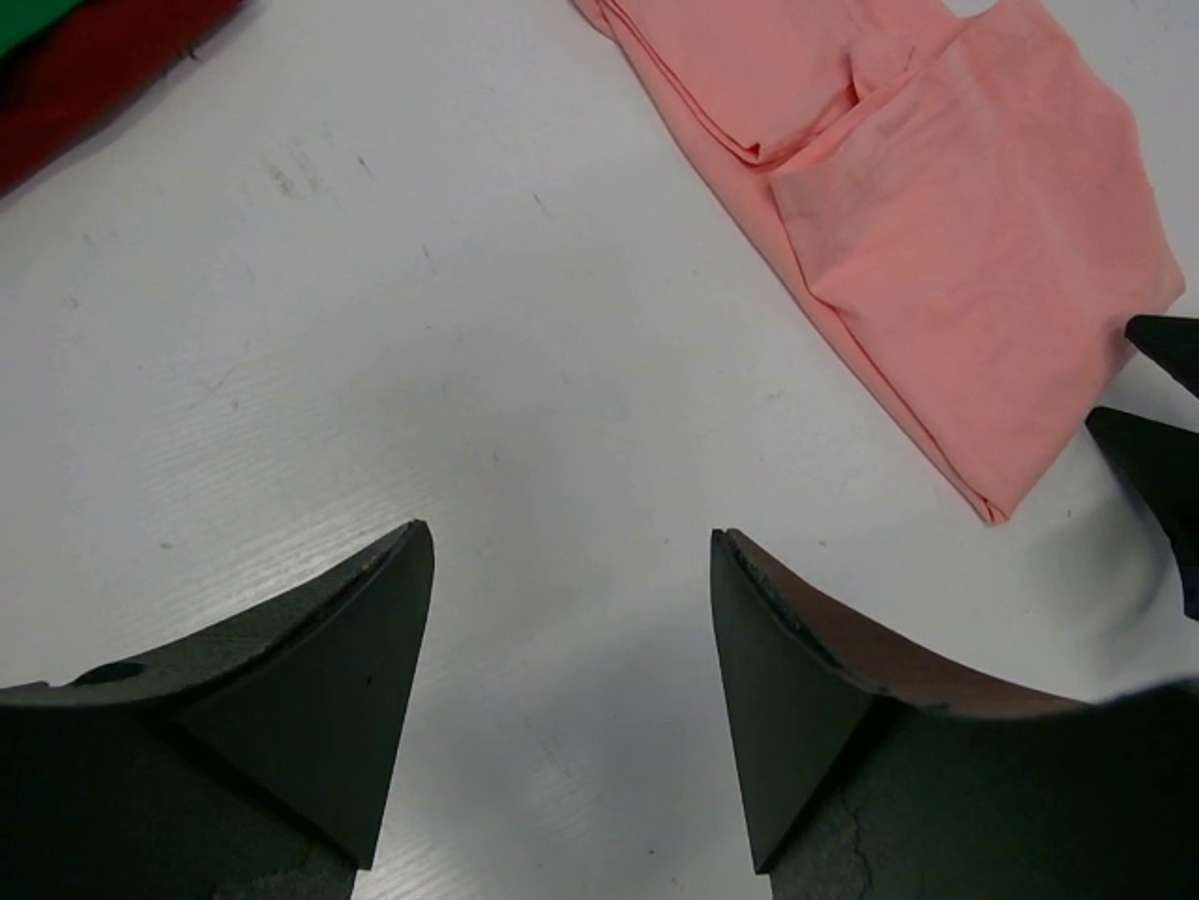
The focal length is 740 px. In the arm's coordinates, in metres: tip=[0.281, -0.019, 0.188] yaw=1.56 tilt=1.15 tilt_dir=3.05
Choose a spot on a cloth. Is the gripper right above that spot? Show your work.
Cloth: at (930, 169)
Going straight down, the gripper lands at: (508, 601)
Offset right in the picture ≈ 0.204 m
Offset up in the picture ≈ 0.222 m
Picture right, in the arm's axes = (cos(yaw), sin(yaw)) = (cos(1.56), sin(1.56)) = (0.011, 1.000)
Picture up, in the arm's axes = (-sin(yaw), cos(yaw)) = (-1.000, 0.011)
Move = offset right * picture right + offset up * picture up = 0.204 * (0.011, 1.000) + 0.222 * (-1.000, 0.011) = (-0.220, 0.206) m
Target = tip + move = (0.281, -0.019) + (-0.220, 0.206) = (0.061, 0.187) m
Length of the move = sqrt((-0.220)^2 + 0.206^2) = 0.301 m
Lined up (within 0.02 m)? 0.301 >= 0.02, so no
